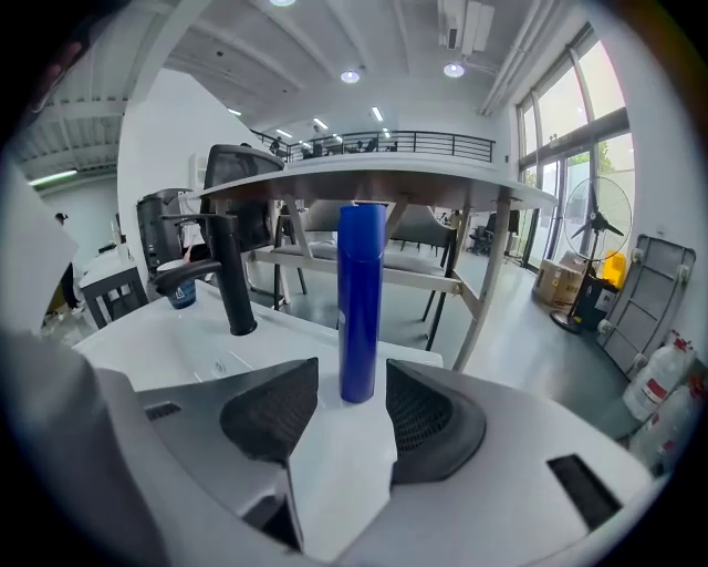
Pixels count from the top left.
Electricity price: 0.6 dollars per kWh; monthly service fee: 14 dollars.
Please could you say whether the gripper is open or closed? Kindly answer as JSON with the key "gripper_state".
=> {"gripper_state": "open"}
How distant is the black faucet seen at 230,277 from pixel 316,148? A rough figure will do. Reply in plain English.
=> Measured point to point, pixel 316,148 and the black faucet seen at 230,277 are 719 cm apart.
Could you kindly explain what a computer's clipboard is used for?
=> It temporarily holds copied or cut content so that it can be pasted elsewhere.
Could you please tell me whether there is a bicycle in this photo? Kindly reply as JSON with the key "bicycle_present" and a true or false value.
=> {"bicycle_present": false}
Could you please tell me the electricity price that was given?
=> 0.6 dollars per kWh
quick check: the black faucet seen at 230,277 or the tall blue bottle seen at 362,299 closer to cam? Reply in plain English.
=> Of the black faucet seen at 230,277 and the tall blue bottle seen at 362,299, the shallower in depth is the tall blue bottle.
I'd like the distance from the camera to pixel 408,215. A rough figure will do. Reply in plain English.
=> The z-distance from the camera to pixel 408,215 is 88 cm.
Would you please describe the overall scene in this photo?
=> This is a wide-angle view of a bright indoor space with white walls, a high ceiling and tall windows on the right. In front are a gripper's two dark pads and a white sink surface, with a table and chairs just behind. A standing fan, a folded cart and some boxes are along the right side, and an upper level with a railing is in the background.
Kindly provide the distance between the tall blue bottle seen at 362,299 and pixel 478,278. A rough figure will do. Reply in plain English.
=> A straight line from the tall blue bottle seen at 362,299 to pixel 478,278 would be 260 cm long.
